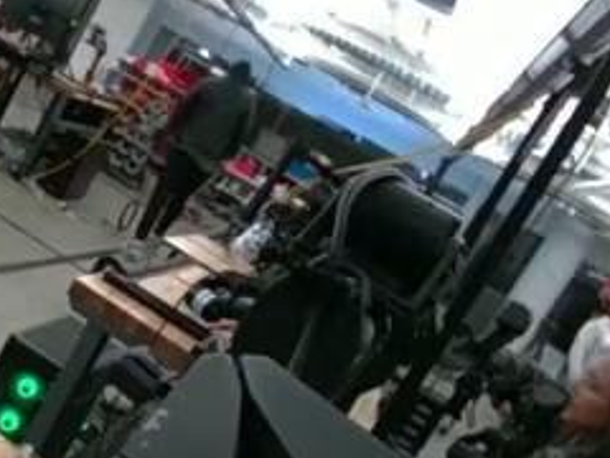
Does the surface at (x=298, y=49) lie beyond 1000 centimeters of the camera? Return a boolean.
False

Between the surface at (x=598, y=227) and the surface at (x=242, y=47), what's the distance (cm)?
271

Is the surface at (x=501, y=62) located more distant from the camera compared to the surface at (x=382, y=311)? Return a boolean.
True

How far is the surface at (x=194, y=11) from where the picture was taken (cm)?
604

